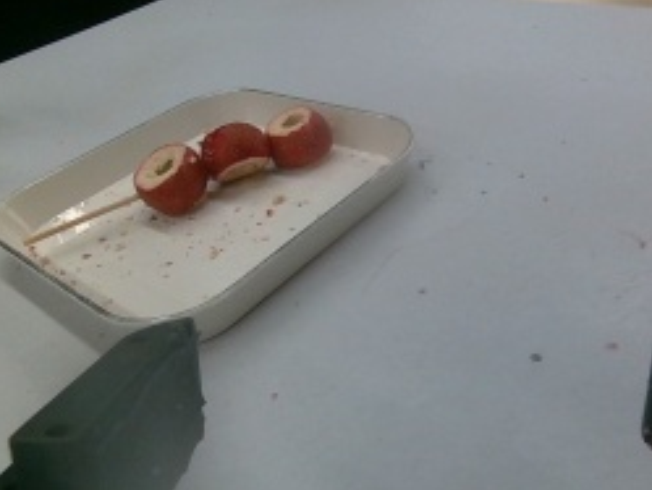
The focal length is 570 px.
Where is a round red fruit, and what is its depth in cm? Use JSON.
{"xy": [168, 176], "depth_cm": 23.3}
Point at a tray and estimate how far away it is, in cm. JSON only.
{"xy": [150, 265], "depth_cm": 22.5}
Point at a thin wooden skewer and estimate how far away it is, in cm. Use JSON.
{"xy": [119, 203], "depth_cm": 26.5}
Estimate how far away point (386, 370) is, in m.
0.17
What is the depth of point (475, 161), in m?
0.25
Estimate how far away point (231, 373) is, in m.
0.18
